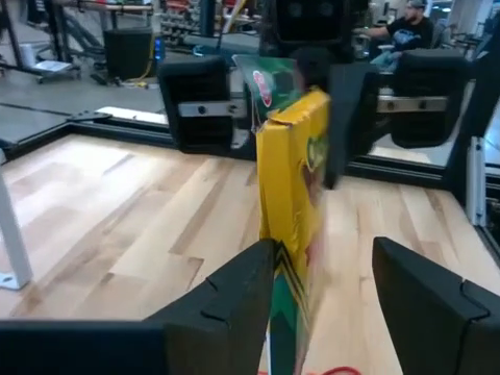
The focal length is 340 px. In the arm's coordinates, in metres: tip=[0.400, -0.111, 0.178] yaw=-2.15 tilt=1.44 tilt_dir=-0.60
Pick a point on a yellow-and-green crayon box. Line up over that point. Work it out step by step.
Yellow-and-green crayon box: at (296, 178)
Spot straight below the gripper: below the image
Error right in the image ≈ -0.012 m
Error up in the image ≈ 0.006 m
Image right, in the arm's axes = (cos(yaw), sin(yaw)) = (cos(-2.15), sin(-2.15)) = (-0.547, -0.837)
Image up, in the arm's axes = (-sin(yaw), cos(yaw)) = (0.837, -0.547)
Move = error right × image right + error up × image up = -0.012 × (-0.547, -0.837) + 0.006 × (0.837, -0.547) = (0.012, 0.007) m
Goal = tip + move = (0.400, -0.111) + (0.012, 0.007) = (0.412, -0.104) m
Length of the move = √(0.012² + 0.007²) = 0.014 m
Already lined up (within 0.02 m)? 0.014 < 0.02, so yes
